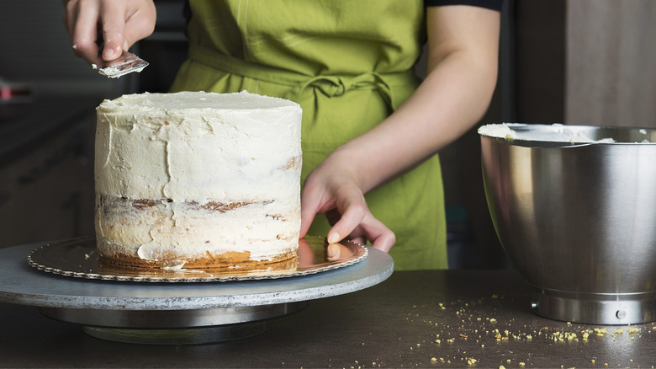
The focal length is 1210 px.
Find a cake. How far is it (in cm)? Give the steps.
Position in the image: (198, 179)
Opposite edges: (95, 184), (298, 176)
Span in pixels = √((298 − 95)² + (184 − 176)²) = 203 px
Real span ≈ 18.0 cm
Distance = focal length × real span ÷ span in pixels = 1210 × 18.0 ÷ 203 = 107.3 cm
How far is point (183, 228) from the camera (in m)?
1.065
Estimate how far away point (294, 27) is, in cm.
143.7
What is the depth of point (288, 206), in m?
1.114
